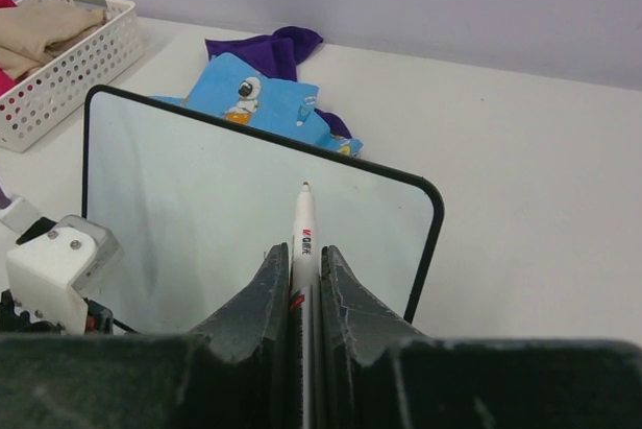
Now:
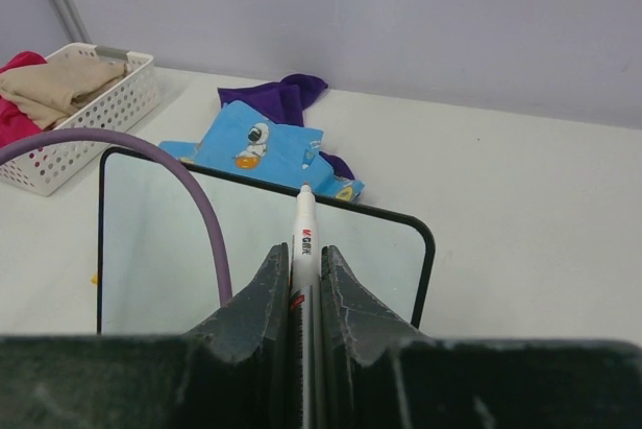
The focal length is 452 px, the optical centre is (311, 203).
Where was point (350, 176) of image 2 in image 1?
[347, 135]
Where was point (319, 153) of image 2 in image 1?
[314, 110]
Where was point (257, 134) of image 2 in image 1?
[248, 88]
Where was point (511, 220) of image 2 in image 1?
[515, 184]
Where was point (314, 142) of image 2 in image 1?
[309, 98]
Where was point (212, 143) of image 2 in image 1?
[199, 98]
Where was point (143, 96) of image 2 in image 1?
[124, 47]
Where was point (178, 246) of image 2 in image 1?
[163, 205]
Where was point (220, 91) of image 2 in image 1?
[208, 43]
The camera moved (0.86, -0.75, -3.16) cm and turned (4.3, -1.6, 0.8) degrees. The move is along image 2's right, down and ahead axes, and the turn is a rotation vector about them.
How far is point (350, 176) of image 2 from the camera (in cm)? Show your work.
Same point in image 1: (347, 135)
Lens distortion: small
Without the rotation = (347, 135) rotated by (-4.3, 1.6, -0.8) degrees = (359, 169)
Disparity in x = 359 - 350 = 9 px, too small to triangulate
Estimated depth ≈ 58.7 cm
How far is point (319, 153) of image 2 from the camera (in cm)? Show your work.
Same point in image 1: (314, 110)
Lens distortion: small
Without the rotation = (314, 110) rotated by (-4.3, 1.6, -0.8) degrees = (325, 145)
Disparity in y = 145 - 153 = -8 px, too small to triangulate
Estimated depth ≈ 59.5 cm
